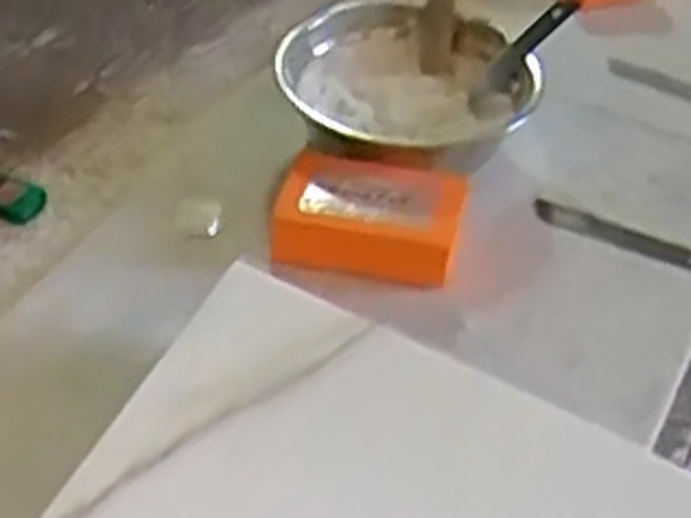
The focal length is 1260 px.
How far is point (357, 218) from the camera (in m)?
0.641
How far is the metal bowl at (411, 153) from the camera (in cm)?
73.2
